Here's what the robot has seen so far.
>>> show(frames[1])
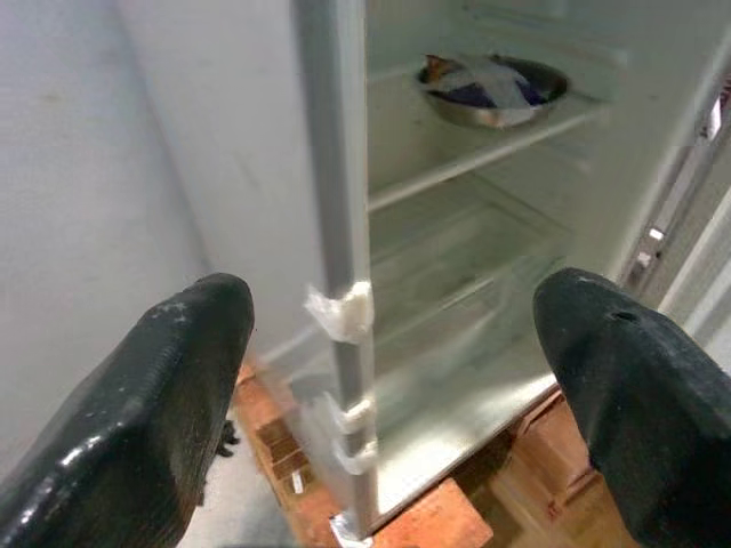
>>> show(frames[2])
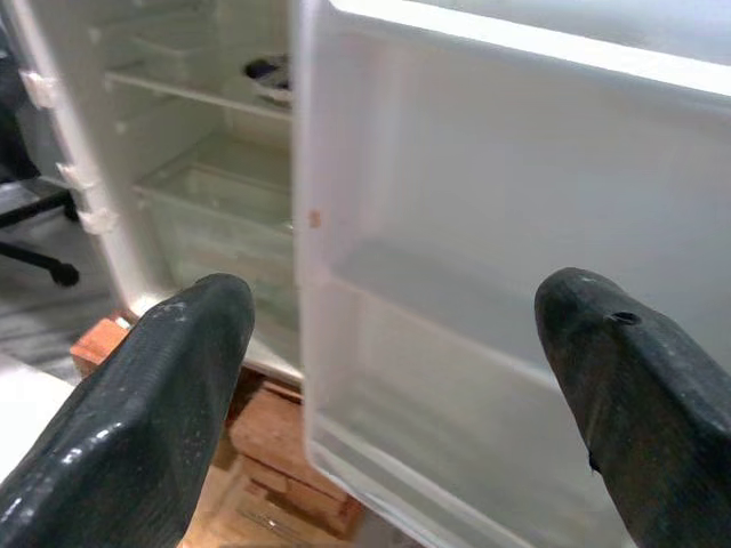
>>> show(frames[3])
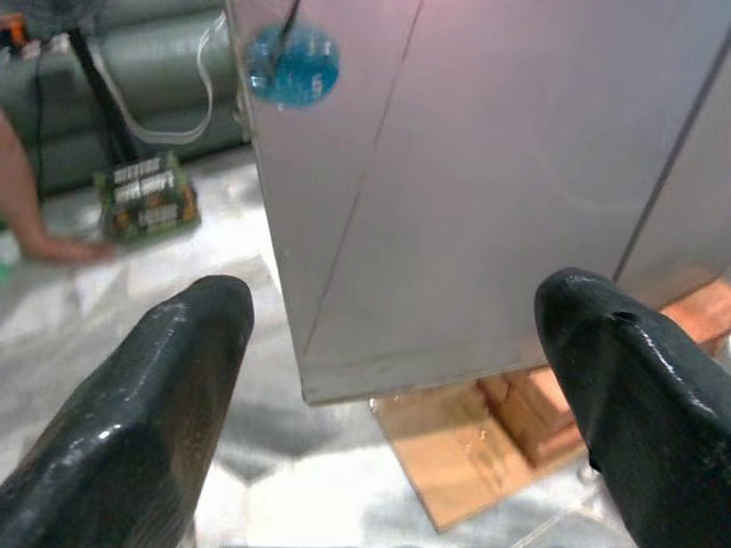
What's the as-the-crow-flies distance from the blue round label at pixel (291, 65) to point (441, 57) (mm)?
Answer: 114 millimetres
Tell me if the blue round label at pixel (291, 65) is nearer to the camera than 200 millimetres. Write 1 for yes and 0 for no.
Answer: 0
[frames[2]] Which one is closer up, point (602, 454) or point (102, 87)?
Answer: Point (602, 454)
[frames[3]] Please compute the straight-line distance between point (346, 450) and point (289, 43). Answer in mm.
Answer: 720 millimetres
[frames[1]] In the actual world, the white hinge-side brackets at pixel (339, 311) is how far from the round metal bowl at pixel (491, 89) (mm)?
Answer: 304 millimetres
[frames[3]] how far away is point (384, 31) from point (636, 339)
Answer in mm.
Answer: 320 millimetres
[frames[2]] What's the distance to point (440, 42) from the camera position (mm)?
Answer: 241 millimetres
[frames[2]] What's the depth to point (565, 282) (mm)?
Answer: 93 millimetres
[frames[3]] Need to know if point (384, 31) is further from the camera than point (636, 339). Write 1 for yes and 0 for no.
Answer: 1
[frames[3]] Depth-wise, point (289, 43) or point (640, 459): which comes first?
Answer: Point (640, 459)
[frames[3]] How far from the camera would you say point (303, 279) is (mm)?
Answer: 472 millimetres
